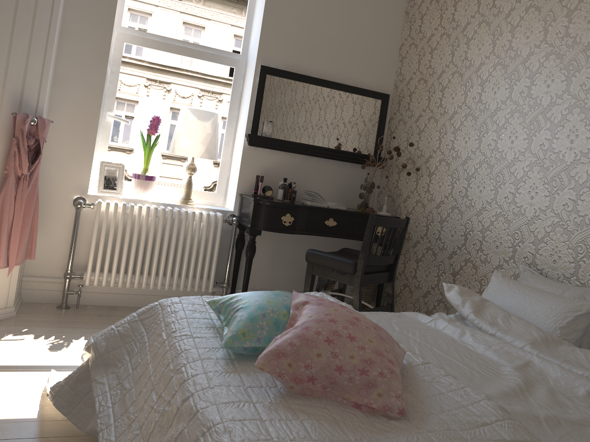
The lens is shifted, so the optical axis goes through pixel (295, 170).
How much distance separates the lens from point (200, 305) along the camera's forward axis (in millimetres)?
1774

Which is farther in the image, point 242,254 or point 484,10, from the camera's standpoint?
point 242,254

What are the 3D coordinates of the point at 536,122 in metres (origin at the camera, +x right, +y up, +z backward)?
(1.25, 0.25, -2.62)

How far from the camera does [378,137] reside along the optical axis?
3.93m

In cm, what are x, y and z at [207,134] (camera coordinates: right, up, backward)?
(-59, 23, -339)

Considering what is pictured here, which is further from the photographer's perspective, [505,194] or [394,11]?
[394,11]

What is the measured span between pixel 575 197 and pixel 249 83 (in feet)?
7.22

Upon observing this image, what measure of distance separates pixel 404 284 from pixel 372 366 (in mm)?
2387

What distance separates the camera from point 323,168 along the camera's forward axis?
378 cm

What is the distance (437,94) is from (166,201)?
1.99m

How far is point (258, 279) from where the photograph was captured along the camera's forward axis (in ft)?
11.9

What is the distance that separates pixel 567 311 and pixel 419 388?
1006 millimetres

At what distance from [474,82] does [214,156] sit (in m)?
1.74

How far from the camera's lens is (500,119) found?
2862mm

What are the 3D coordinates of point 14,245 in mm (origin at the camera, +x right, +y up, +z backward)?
(-1488, -402, -2698)

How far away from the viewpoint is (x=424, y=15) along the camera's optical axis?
371cm

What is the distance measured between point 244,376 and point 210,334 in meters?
0.29

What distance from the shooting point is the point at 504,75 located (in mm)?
2882

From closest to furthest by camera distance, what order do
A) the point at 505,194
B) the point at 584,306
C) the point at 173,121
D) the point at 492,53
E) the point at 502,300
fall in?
the point at 584,306 < the point at 502,300 < the point at 505,194 < the point at 492,53 < the point at 173,121

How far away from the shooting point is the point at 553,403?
1.39 metres

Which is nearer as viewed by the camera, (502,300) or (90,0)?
(502,300)

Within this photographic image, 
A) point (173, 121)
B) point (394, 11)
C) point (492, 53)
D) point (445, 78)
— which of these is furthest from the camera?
point (394, 11)

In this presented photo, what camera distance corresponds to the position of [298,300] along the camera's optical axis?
4.73 feet
